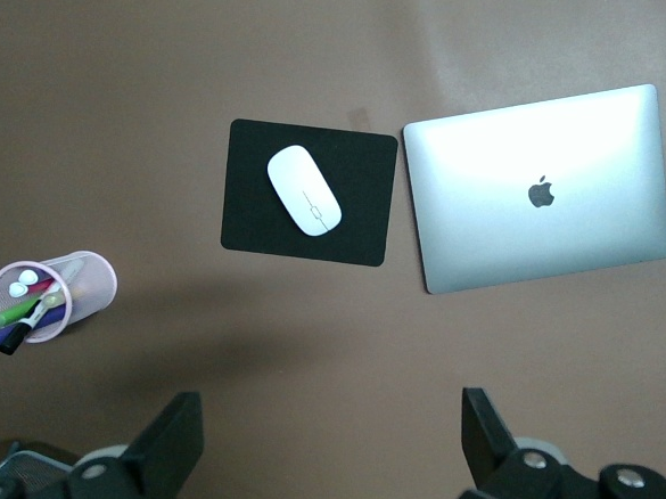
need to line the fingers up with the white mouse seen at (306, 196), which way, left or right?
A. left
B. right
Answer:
A.
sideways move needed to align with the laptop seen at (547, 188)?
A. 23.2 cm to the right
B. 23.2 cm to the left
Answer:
A.
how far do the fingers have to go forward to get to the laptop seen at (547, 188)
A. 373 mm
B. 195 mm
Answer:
A.
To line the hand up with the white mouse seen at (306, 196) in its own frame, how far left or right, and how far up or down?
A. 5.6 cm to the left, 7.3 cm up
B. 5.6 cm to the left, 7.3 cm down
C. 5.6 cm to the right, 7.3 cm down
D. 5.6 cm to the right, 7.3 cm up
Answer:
A.
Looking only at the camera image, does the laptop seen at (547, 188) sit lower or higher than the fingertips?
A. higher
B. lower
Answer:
A.
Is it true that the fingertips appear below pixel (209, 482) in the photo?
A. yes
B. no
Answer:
B.
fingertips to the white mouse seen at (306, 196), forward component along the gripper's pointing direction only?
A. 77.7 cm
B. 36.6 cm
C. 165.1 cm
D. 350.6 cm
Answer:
B.
